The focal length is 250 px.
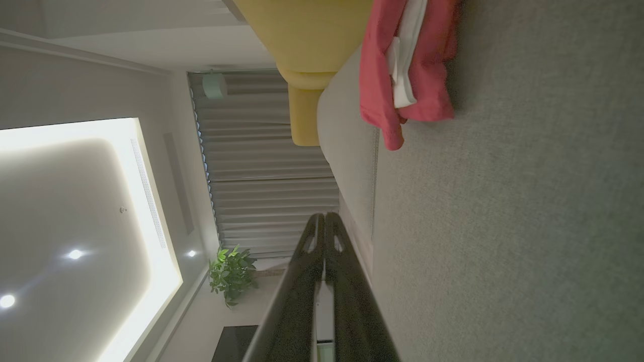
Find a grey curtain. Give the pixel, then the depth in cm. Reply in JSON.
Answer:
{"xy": [271, 166], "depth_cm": 377.7}

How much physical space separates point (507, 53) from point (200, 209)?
4.241 metres

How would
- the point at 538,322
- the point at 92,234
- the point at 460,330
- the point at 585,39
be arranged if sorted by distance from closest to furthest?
the point at 585,39 → the point at 538,322 → the point at 460,330 → the point at 92,234

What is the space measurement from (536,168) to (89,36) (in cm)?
237.6

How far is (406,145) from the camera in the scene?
10.50 inches

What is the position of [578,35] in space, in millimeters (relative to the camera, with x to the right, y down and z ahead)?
(108, -70, 98)

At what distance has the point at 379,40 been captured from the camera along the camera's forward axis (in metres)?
0.177

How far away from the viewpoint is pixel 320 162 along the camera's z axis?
3797mm

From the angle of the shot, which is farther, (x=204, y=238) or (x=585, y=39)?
(x=204, y=238)

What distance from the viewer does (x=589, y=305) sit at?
0.101 m

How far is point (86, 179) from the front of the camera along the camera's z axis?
2183 mm

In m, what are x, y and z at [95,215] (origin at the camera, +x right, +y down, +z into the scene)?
(-2.150, 0.143, 2.285)

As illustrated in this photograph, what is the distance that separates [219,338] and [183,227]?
1.671 meters

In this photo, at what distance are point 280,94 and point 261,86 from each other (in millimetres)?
272

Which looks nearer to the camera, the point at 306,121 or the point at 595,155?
the point at 595,155

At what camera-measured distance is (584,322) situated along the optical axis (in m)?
0.103

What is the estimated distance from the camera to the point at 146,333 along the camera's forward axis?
265.5 centimetres

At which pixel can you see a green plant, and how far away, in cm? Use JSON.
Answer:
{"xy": [231, 271], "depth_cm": 331.3}

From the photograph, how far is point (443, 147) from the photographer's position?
7.73 inches
